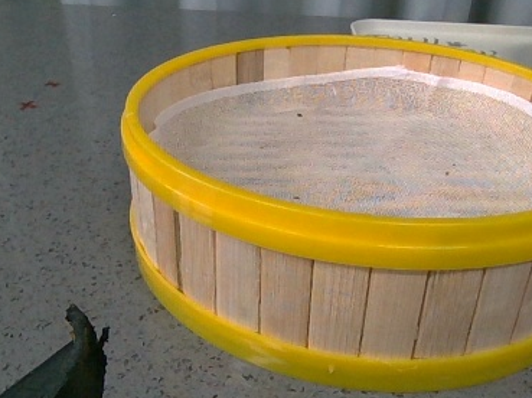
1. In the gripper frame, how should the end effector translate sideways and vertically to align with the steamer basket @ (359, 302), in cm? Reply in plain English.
The in-plane displacement from the gripper axis to the steamer basket @ (359, 302) amounts to 1.4 centimetres right and 4.0 centimetres down.
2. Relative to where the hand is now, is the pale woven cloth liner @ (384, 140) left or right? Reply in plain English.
With respect to the fingers, the pale woven cloth liner @ (384, 140) is located on the right.
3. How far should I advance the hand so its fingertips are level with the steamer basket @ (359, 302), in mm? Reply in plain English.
The forward offset of the steamer basket @ (359, 302) from the gripper's fingertips along the approach axis is 68 millimetres.
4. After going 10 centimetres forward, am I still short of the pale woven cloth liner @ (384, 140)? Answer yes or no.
Yes
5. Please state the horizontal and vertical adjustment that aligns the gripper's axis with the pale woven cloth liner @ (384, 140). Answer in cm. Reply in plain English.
To center the pale woven cloth liner @ (384, 140) on the tool axis, the gripper moves 4.5 centimetres right and 4.4 centimetres down.
